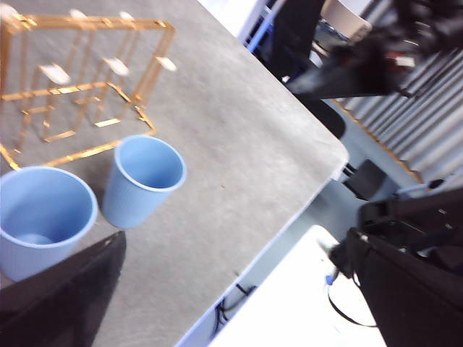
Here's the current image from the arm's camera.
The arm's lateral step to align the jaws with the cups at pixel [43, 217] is 205 millimeters left.
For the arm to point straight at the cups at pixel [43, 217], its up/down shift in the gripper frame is 95 millimeters down.
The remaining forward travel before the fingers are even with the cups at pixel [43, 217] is 197 millimeters.
